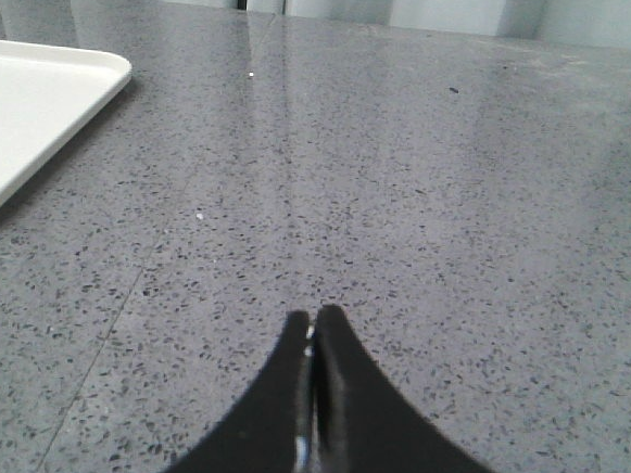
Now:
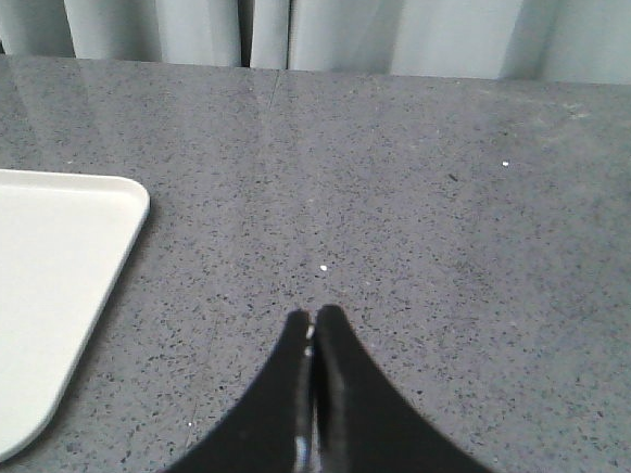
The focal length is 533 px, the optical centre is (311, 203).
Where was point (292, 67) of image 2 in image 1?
[289, 13]
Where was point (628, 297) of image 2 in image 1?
out of view
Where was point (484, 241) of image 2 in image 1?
[488, 131]
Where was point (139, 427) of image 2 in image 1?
[98, 232]
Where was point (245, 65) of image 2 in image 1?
[241, 8]
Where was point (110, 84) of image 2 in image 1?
[99, 8]
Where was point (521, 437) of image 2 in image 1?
[538, 266]
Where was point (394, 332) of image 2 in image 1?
[393, 185]
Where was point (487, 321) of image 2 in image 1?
[493, 184]
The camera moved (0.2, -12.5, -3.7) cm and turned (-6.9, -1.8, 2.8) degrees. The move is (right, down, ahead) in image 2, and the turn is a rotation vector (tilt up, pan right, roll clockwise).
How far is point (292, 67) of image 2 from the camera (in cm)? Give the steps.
In image 1: (289, 13)
Lens distortion: small
Corrected for the turn = (289, 13) rotated by (6.9, 1.8, -2.8) degrees = (294, -62)
Shift in y = -62 − 67 = -129 px
Pixels from centre = -62 − 203 = -265 px
Depth = (focal length × move down − pixels from centre × move ahead) ÷ shift = (533 × (-12.5) − (-265) × (-3.7)) ÷ (-129) = (-6662.5 − 980.5) ÷ (-129) = -7643 ÷ (-129) = 59.2 cm
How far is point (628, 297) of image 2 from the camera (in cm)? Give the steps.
In image 1: out of view, so can't triangulate
Estimated depth ≈ 34.9 cm
